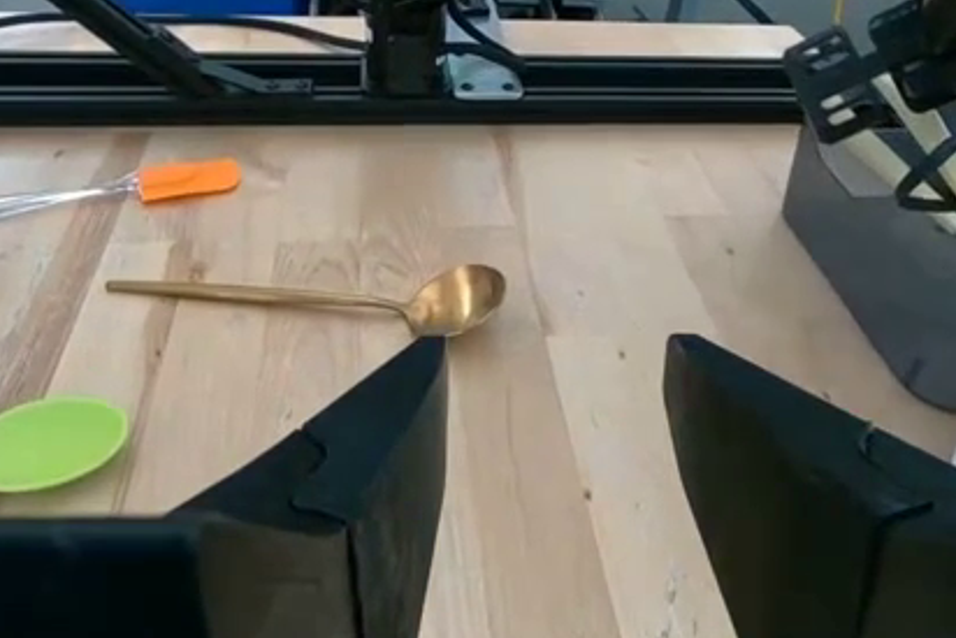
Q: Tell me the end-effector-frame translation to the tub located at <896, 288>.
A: It's 19.4 cm to the right, 9.8 cm down and 24.4 cm forward in the gripper's frame.
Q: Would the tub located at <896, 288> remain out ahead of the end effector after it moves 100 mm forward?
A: Yep
